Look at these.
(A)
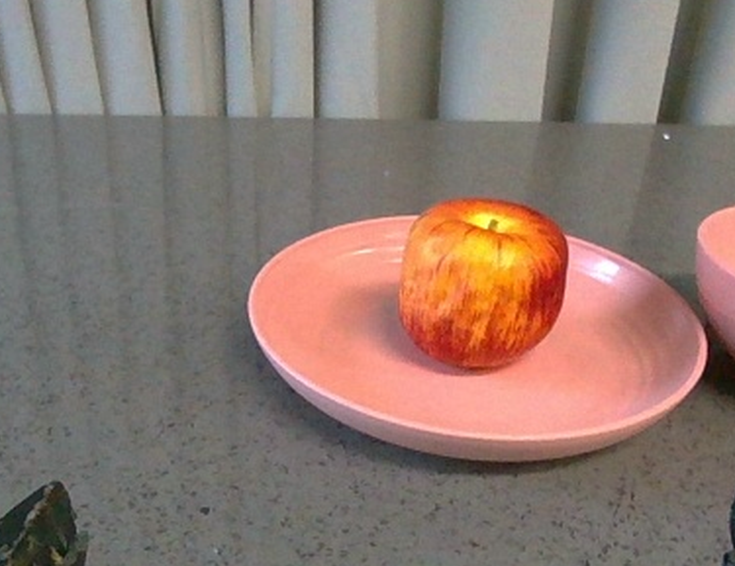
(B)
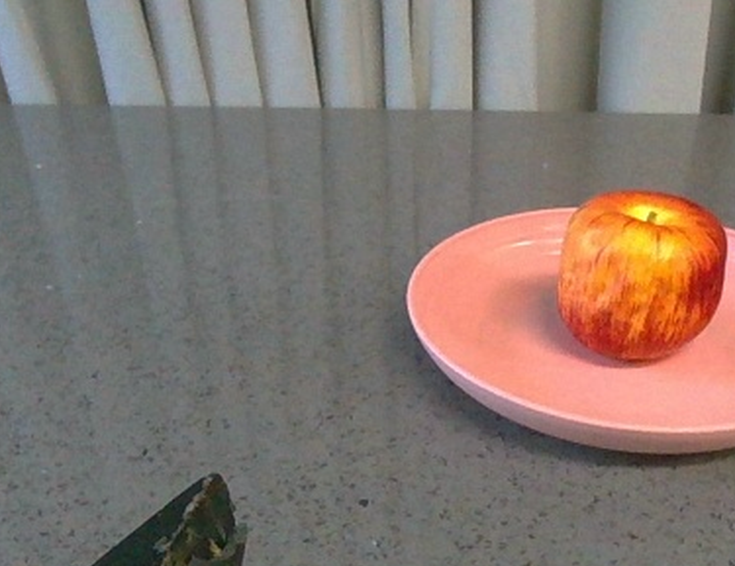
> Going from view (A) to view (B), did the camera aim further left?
Yes.
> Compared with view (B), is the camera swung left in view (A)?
No.
